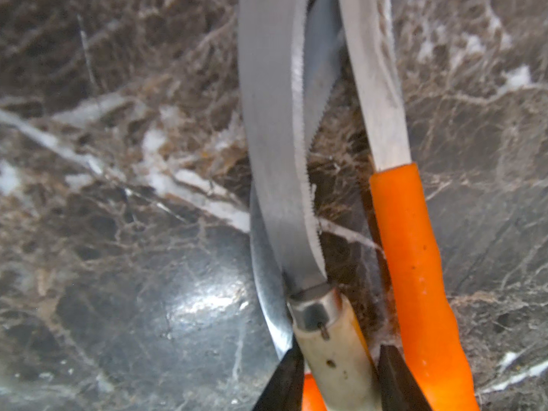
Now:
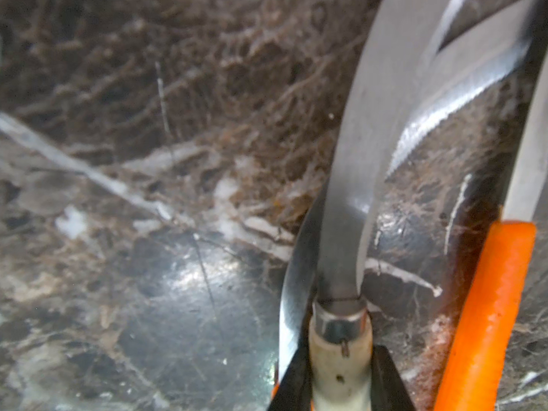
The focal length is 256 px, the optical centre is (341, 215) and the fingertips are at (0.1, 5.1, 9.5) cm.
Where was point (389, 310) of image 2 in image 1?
[338, 275]
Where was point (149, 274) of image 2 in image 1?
[84, 234]
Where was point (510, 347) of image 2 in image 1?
[479, 321]
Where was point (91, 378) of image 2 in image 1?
[30, 354]
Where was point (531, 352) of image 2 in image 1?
[503, 327]
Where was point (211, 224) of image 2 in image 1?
[142, 179]
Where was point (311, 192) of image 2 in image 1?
[239, 142]
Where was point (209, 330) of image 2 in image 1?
[149, 297]
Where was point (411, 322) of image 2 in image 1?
[364, 289]
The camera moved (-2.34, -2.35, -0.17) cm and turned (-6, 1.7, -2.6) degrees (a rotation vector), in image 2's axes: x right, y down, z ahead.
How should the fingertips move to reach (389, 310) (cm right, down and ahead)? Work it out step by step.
Same point in image 1: (338, 275)
Lens distortion: small
Without the rotation = (338, 275) rotated by (6, -1.7, 2.6) degrees = (328, 247)
Shift in y = 247 − 310 = -63 px
Pixels from centre = 247 − 215 = 32 px
Depth = (focal length × move down − pixels from centre × move ahead) ÷ shift = (256 × (-2.35) − 32 × (-0.17)) ÷ (-63) = (-601.6 − (-5.44)) ÷ (-63) = -596.16 ÷ (-63) = 9.5 cm
Right of the camera ≈ 1.8 cm
Down from the camera ≈ 3.3 cm
Offset = (right, down, depth) − fingertips = (1.8, 3.3, 9.5) − (0.1, 5.1, 9.5) = (1.7, -1.8, 0.0) cm
Between the fingers? maybe
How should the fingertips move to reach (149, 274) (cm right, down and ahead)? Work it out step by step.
Same point in image 1: (84, 234)
Lens distortion: small
Without the rotation = (84, 234) rotated by (6, -1.7, 2.6) degrees = (68, 195)
Shift in x = 68 − 149 = -81 px
Pixels from centre = 68 − 341 = -273 px
Depth = (focal length × move right − pixels from centre × move ahead) ÷ shift = (256 × (-2.34) − (-273) × (-0.17)) ÷ (-81) = (-599.04 − 46.41) ÷ (-81) = -645.45 ÷ (-81) = 8.0 cm
Right of the camera = (x − centre x) × depth ÷ focal length = (149 − 341) × 8.0 ÷ 256 = -6.0 cm
Down from the camera = (y − centre y) × depth ÷ focal length = (274 − 215) × 8.0 ÷ 256 = 1.8 cm
Offset = (right, down, depth) − fingertips = (-6.0, 1.8, 8.0) − (0.1, 5.1, 9.5) = (-6.1, -3.3, -1.5) cm
Between the fingers? no
